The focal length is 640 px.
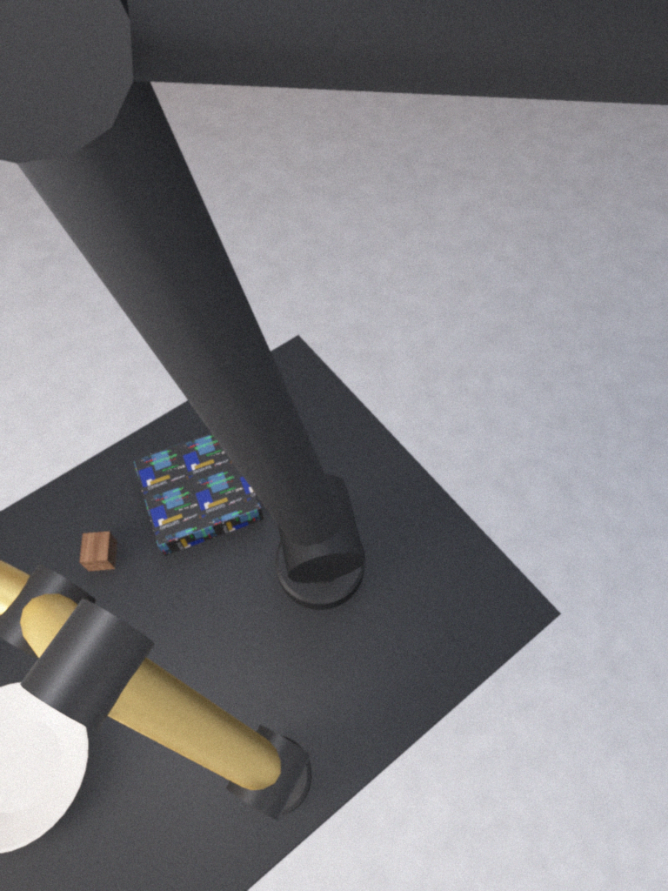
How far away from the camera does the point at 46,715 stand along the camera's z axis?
0.759m

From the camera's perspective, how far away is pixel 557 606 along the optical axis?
65.32 inches

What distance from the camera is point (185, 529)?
84.1 centimetres

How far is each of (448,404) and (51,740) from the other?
4.830 feet

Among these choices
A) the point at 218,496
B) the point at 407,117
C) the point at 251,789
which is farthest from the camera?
the point at 407,117

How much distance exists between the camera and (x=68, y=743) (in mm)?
743

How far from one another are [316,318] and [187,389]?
5.783ft

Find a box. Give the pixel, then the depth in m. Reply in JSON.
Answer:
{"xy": [195, 493], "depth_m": 0.866}

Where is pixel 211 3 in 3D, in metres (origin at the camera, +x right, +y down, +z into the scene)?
(-0.042, -0.152, 0.222)

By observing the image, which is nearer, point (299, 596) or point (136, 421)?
point (299, 596)

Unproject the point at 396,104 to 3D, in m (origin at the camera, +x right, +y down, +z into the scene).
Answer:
(0.262, -1.436, 2.710)

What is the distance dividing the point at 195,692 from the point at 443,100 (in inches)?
110.80

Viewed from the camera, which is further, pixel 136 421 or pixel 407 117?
pixel 407 117

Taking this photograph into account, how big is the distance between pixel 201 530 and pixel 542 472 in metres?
1.272

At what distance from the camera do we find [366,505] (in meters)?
0.898

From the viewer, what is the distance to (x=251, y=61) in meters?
0.242

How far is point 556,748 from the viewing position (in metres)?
1.496

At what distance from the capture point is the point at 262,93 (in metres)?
2.754
